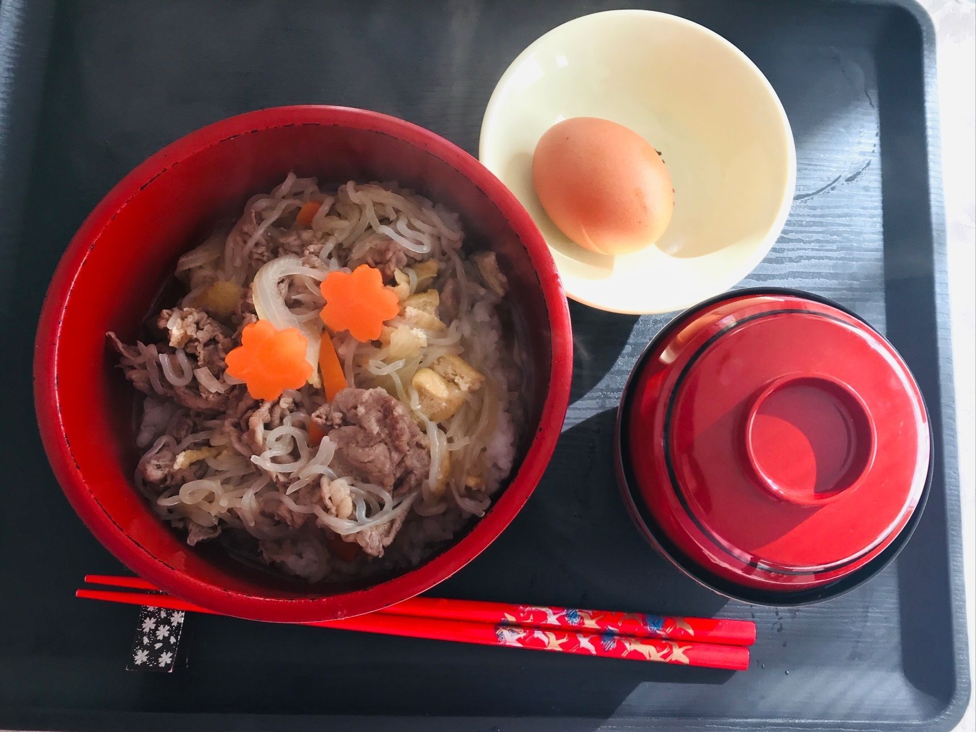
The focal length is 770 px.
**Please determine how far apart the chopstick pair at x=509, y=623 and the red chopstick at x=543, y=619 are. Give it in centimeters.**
Looks like 1.1 cm.

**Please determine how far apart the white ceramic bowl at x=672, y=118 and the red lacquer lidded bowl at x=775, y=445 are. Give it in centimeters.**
Looks like 14.8 cm.

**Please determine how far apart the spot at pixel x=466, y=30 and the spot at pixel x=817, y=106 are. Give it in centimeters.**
Looks like 14.1 cm.

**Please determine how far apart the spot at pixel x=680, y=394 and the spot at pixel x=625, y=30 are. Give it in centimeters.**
Looks like 14.5 cm.

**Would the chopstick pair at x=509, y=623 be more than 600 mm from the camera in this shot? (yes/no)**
No.

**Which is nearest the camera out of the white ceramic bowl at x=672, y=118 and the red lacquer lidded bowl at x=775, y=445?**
Going with the red lacquer lidded bowl.

